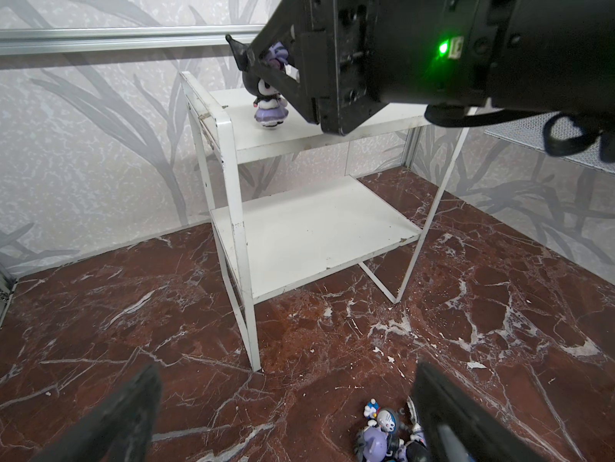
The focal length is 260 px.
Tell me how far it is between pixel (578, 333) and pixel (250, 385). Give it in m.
0.574 metres
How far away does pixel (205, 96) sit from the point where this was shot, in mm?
221 millimetres
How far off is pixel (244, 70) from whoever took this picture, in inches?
7.8 inches
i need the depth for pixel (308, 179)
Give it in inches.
33.0 inches
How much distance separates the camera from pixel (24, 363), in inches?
15.1 inches
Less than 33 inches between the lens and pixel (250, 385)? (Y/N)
Y
